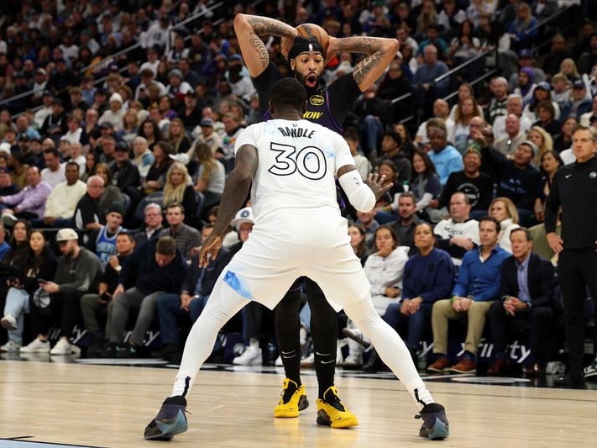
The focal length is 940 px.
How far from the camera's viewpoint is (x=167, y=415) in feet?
13.5

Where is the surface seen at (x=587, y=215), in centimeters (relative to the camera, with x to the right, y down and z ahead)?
(227, -7, 735)

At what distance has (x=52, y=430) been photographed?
436 centimetres

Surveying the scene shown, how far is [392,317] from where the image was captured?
9.07 m

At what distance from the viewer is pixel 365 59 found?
5223 millimetres

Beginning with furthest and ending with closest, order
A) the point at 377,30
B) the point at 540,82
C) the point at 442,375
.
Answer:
1. the point at 377,30
2. the point at 540,82
3. the point at 442,375

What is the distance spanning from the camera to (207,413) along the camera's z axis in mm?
5228

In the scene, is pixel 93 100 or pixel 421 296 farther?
pixel 93 100

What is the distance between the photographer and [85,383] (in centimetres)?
688

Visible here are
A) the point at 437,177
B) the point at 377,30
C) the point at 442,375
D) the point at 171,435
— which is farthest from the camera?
the point at 377,30

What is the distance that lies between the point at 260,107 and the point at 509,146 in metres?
7.11

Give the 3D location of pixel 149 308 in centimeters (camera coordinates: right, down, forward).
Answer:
(-166, 94, 1039)

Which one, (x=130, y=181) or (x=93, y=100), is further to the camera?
(x=93, y=100)

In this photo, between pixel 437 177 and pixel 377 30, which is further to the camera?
pixel 377 30

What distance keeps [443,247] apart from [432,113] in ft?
16.7

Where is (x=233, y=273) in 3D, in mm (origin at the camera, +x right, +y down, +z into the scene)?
(-299, 226, 4281)

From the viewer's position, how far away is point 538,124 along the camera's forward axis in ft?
38.7

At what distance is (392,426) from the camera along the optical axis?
4.74 m

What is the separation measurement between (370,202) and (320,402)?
1.16 m

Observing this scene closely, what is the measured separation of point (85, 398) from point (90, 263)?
18.2ft

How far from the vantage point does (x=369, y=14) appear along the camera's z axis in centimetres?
1700

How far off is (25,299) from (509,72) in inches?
315

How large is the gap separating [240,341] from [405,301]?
1.97 m
